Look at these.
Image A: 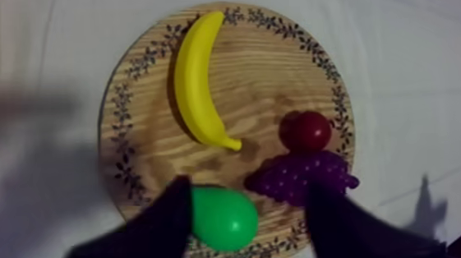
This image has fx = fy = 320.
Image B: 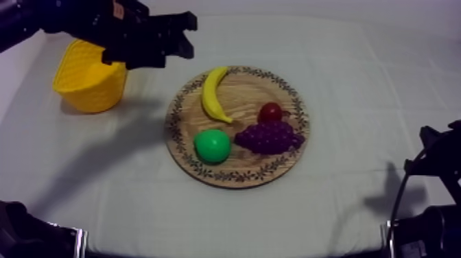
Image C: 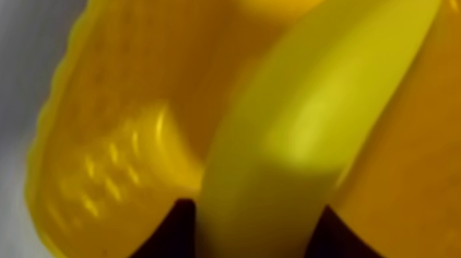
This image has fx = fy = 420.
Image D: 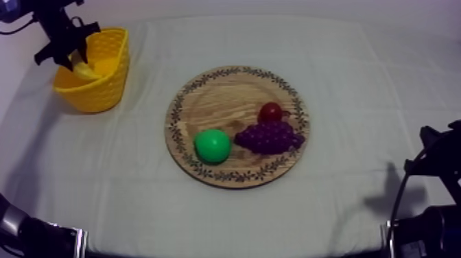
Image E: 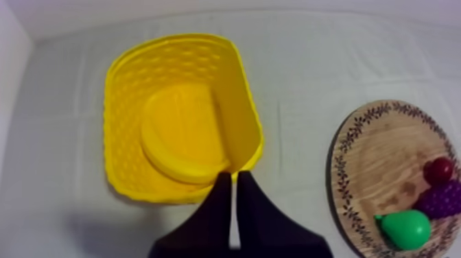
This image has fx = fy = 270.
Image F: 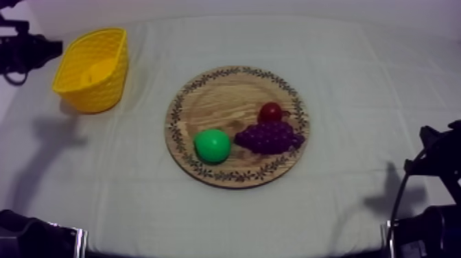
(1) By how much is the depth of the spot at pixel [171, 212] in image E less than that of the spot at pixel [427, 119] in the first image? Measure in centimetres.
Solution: 13.2 centimeters
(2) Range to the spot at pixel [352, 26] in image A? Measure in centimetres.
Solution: 46.0 centimeters
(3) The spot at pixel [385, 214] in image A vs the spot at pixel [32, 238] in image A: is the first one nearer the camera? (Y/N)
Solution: N
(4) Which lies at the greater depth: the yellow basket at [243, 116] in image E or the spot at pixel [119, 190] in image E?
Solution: the yellow basket at [243, 116] in image E
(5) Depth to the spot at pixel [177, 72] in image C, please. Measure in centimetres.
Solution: 23.3 centimeters
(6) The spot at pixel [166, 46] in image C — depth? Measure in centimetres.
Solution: 21.8 centimeters
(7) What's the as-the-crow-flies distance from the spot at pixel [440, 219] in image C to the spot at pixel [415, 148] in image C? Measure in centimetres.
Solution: 5.1 centimeters
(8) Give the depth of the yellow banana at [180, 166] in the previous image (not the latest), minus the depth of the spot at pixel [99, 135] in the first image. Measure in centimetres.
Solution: 7.3 centimeters
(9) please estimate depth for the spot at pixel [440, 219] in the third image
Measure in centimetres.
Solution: 18.6 centimeters
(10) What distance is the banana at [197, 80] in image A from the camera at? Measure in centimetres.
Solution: 31.6 centimeters
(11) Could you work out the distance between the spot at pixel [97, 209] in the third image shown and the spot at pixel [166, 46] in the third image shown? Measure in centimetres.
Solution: 9.1 centimeters
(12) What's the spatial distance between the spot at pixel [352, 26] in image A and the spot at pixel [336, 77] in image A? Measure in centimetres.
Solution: 11.3 centimeters
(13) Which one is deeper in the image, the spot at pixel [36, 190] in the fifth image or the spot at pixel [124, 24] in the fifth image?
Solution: the spot at pixel [124, 24] in the fifth image
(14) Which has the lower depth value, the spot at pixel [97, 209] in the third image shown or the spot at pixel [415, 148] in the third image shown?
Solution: the spot at pixel [97, 209] in the third image shown
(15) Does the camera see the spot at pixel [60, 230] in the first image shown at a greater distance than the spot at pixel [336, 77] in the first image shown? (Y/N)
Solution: N
